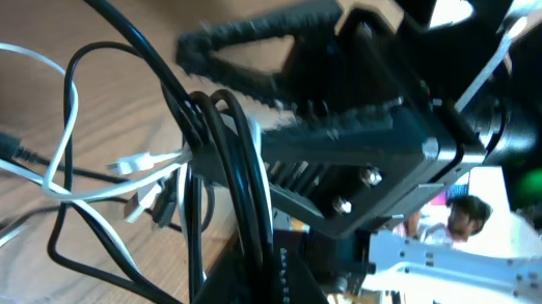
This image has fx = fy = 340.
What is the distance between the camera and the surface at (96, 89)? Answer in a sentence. Relative to the camera, the surface at (96, 89) sits at a depth of 267 mm.
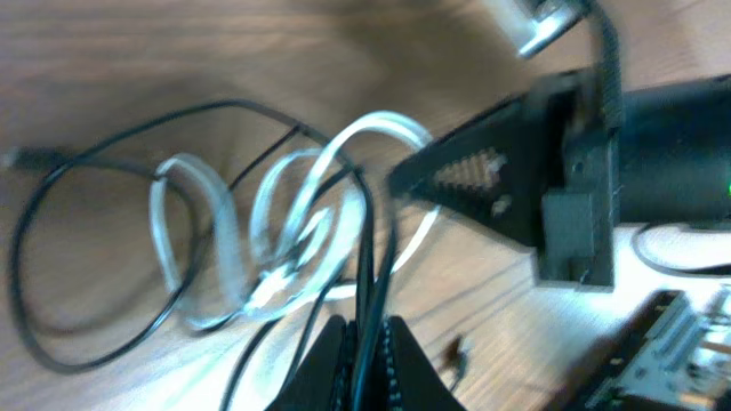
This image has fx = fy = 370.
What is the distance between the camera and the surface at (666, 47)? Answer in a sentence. Relative to the camera, the surface at (666, 47) sits at a depth of 576 mm.
